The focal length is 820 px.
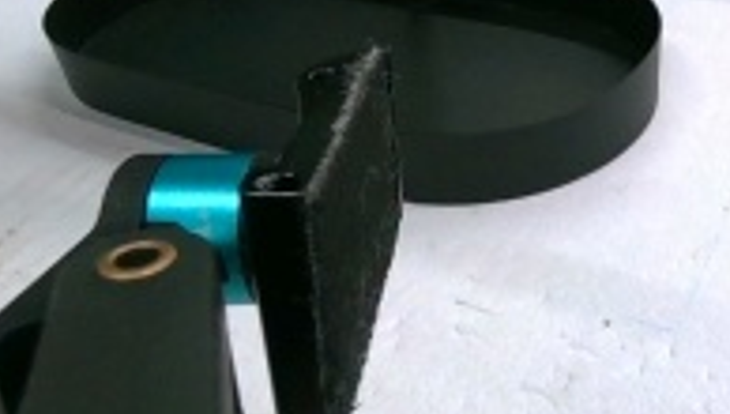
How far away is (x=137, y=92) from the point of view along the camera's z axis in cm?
35.0

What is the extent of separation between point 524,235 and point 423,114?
0.090 meters

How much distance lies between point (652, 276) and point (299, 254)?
18.5 cm

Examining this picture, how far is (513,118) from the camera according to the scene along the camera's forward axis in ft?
1.053

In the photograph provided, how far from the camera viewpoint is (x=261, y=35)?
1.379 feet

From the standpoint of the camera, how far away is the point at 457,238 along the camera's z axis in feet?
0.888

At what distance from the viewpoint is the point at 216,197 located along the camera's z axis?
0.293 feet

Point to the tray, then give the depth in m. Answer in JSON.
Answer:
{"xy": [555, 144], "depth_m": 0.270}

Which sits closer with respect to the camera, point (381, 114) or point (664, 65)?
point (381, 114)

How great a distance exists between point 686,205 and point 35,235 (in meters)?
0.229

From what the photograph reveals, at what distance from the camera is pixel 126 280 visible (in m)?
0.075

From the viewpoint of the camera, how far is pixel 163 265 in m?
0.077

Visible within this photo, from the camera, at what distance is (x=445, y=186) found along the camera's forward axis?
0.920ft

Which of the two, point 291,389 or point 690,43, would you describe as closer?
point 291,389

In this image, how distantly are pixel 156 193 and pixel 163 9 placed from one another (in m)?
0.394

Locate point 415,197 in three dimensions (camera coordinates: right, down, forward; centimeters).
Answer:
(1.9, -0.3, 28.8)

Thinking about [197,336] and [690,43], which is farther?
[690,43]

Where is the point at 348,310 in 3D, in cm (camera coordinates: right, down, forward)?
(-0.1, 1.1, 9.2)
